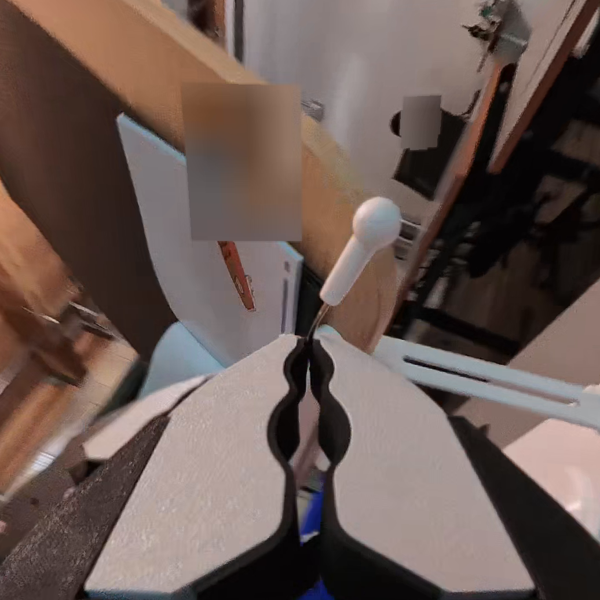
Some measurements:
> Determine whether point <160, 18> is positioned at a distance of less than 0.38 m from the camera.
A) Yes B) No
A
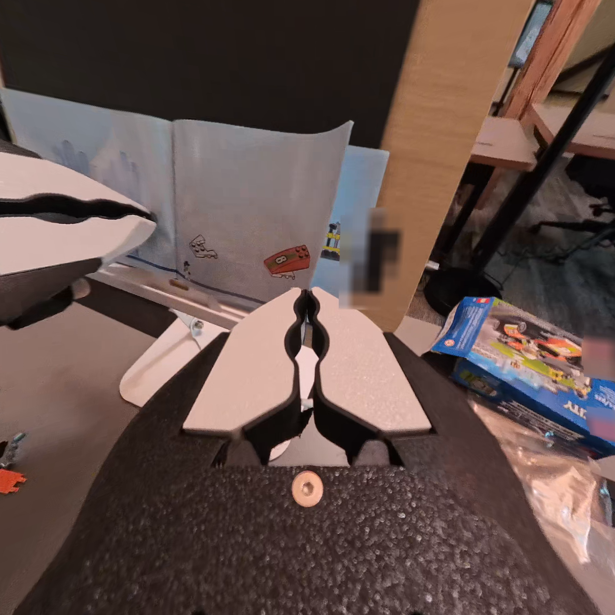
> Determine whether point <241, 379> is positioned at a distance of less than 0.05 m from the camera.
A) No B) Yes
A
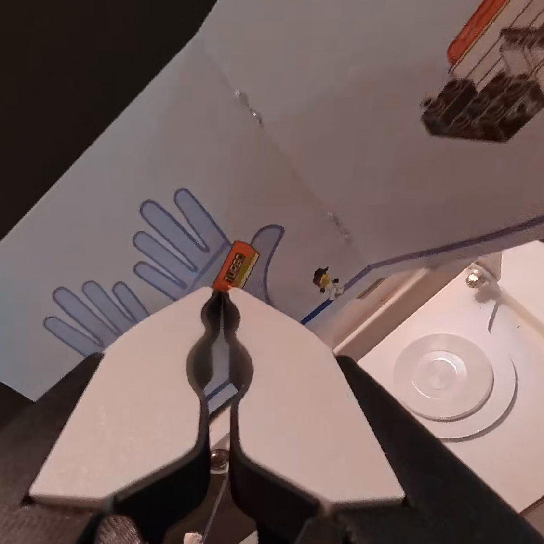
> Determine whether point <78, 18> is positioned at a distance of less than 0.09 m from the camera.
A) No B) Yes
A
